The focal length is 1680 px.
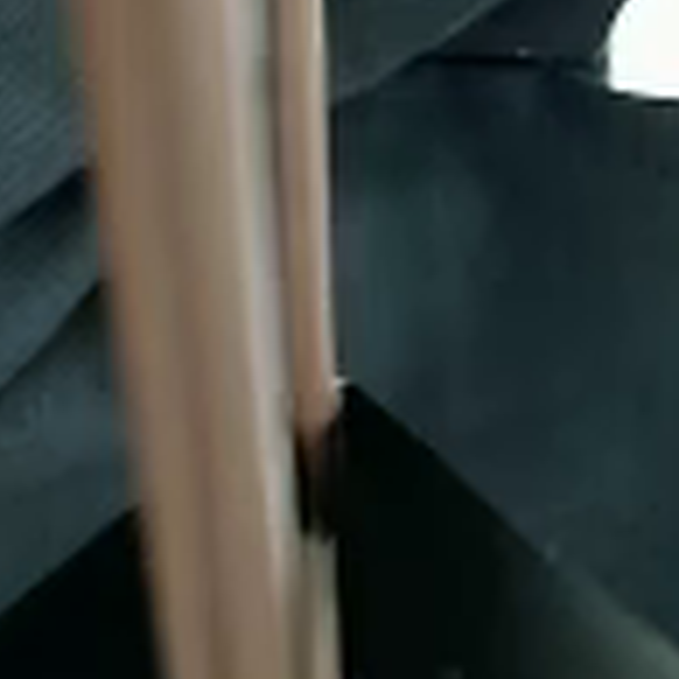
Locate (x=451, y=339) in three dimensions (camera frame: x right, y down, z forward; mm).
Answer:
(16, 0, 239)

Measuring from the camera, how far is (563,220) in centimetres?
24.1

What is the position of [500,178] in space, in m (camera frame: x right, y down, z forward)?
(0.023, -0.023, 0.238)

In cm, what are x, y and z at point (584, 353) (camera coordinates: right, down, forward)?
(3.5, 0.2, 24.5)

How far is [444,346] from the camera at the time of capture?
9.40 inches

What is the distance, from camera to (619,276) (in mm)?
244

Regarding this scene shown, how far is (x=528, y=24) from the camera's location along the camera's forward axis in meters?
0.234

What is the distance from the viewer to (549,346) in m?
0.243

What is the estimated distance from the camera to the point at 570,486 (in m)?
0.246

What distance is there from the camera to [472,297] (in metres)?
0.239

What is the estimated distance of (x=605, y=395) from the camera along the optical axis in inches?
9.70

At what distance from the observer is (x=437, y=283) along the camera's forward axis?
0.778 ft
